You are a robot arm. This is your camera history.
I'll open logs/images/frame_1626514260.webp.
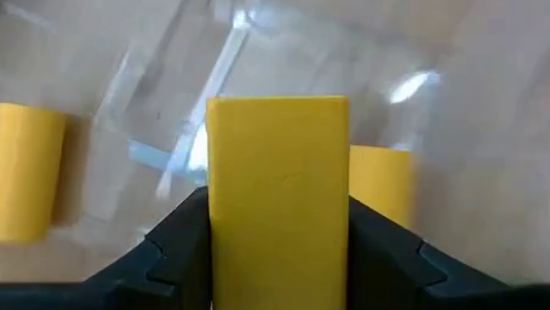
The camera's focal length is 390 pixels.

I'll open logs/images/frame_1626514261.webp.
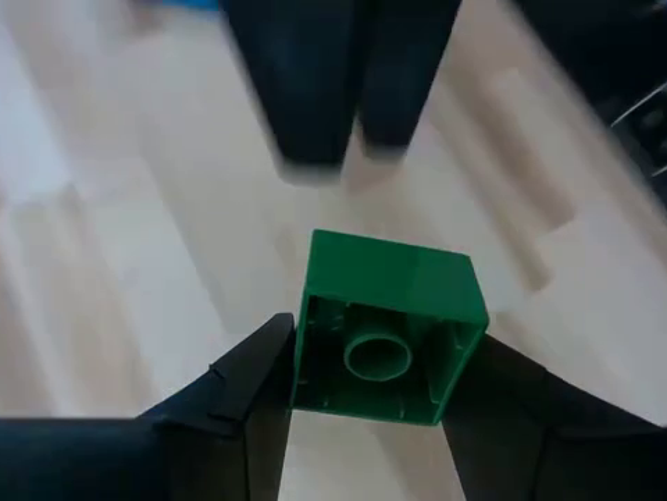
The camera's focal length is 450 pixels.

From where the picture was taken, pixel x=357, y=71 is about 2.9 inches away.
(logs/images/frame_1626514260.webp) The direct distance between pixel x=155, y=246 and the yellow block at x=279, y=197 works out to 1.0 inches.
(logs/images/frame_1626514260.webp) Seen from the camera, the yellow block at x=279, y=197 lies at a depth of 3.0 inches.
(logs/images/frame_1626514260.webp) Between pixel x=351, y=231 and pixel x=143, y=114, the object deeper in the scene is pixel x=143, y=114.
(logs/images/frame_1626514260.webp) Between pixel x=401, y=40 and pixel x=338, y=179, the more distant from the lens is pixel x=401, y=40.
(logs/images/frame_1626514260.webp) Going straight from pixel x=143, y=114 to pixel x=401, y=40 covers 5.2 inches.
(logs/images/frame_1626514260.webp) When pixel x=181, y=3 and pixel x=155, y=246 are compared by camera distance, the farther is pixel x=181, y=3.
